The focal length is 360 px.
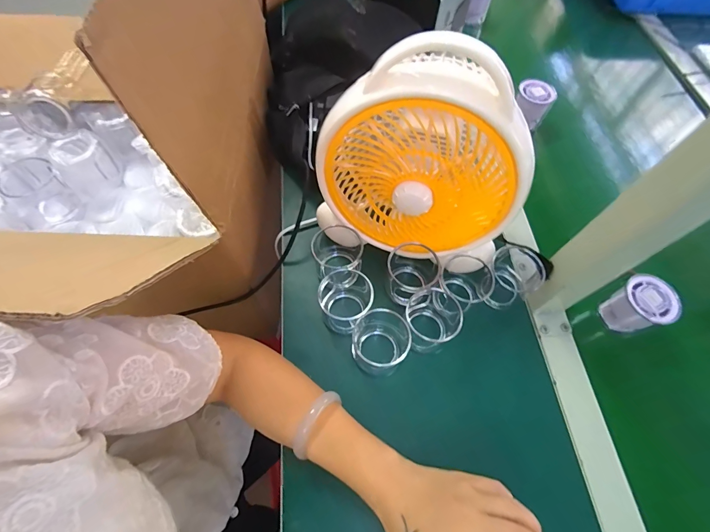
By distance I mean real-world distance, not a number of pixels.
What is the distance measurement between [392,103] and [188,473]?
0.45m

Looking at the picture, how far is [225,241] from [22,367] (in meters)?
0.24

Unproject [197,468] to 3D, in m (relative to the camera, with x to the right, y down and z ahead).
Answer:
(-0.188, 0.241, 0.426)

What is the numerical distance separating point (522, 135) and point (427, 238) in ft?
0.47

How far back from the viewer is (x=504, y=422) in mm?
403

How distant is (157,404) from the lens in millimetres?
266

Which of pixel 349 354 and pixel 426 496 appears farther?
pixel 349 354

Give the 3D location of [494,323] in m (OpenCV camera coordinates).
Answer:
(0.168, 0.070, 0.432)

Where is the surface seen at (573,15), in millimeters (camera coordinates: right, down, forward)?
(557, -639, 909)

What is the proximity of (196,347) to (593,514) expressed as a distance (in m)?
0.40

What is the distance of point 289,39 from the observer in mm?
637

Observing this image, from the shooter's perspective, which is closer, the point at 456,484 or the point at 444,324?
the point at 456,484

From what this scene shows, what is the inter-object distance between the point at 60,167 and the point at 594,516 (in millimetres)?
685

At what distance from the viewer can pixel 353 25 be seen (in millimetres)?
581

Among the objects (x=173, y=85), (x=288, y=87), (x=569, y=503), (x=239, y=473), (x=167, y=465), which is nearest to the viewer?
(x=173, y=85)

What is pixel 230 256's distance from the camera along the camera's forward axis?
42.2 centimetres

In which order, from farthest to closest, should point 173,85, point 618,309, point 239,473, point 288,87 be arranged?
point 288,87, point 239,473, point 618,309, point 173,85

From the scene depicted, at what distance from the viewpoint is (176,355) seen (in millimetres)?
281

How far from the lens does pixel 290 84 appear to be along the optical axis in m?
0.57

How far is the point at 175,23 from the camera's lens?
0.911 ft

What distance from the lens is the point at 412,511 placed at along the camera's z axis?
11.22 inches

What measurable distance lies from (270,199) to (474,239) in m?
0.29
